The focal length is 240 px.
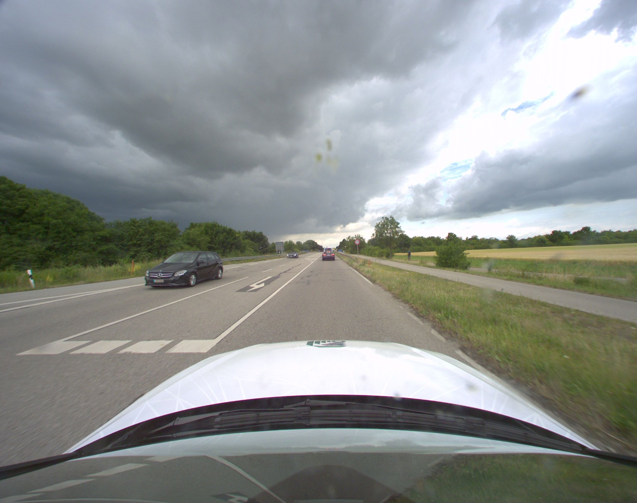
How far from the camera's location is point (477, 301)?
5.78 metres

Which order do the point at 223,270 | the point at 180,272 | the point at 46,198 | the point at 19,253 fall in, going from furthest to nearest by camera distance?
the point at 46,198 → the point at 19,253 → the point at 223,270 → the point at 180,272

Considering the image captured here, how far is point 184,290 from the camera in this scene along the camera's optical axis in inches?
374

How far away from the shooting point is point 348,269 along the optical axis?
727 inches

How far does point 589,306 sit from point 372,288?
582cm

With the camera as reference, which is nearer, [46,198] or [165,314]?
[165,314]

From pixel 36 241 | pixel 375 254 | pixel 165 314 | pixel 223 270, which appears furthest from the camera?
pixel 375 254

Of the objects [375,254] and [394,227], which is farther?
[375,254]

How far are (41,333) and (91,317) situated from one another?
3.64 feet

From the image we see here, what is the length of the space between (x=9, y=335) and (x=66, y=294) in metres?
5.48

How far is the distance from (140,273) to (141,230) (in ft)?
42.7

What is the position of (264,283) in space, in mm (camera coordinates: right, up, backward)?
(-2744, -1536, -11089)

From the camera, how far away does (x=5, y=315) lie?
594cm

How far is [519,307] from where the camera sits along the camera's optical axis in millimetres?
5566

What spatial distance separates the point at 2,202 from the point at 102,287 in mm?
19044

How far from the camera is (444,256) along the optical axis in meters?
18.9

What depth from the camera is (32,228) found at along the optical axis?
19.4 metres

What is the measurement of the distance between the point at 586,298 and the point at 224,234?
41731 millimetres

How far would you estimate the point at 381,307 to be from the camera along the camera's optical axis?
627 centimetres

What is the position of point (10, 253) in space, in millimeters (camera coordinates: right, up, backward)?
(-23354, -232, -17820)

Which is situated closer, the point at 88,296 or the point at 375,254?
the point at 88,296

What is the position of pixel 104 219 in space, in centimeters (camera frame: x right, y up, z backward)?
(-2753, 376, -2998)

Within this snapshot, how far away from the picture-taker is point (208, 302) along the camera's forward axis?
7073mm
